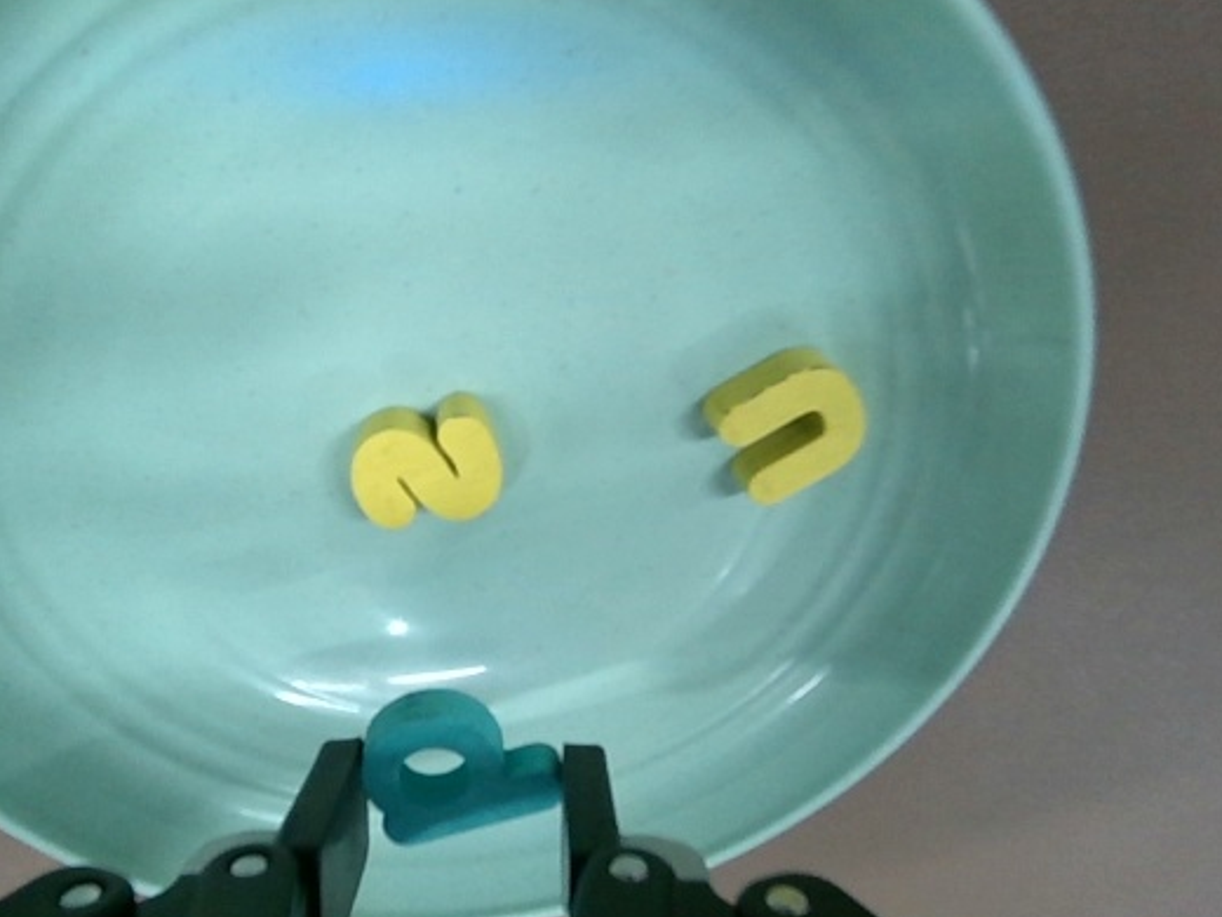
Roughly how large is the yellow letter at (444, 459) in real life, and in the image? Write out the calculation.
Real span ≈ 2.5 cm
Edge pixels: (350, 481), (497, 448)
Apparent span = √((497 - 350)² + (481 - 448)²) = 151 px
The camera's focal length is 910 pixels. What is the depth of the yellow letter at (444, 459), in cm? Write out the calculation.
Depth = focal length · real span / apparent span = 910 · 2.5 / 151 = 15.1 cm
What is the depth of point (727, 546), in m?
0.173
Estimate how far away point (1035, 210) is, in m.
0.126
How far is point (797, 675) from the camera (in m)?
0.184
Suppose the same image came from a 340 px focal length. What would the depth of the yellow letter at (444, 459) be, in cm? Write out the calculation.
Depth = focal length · real span / apparent span = 340 · 2.5 / 151 = 5.6 cm
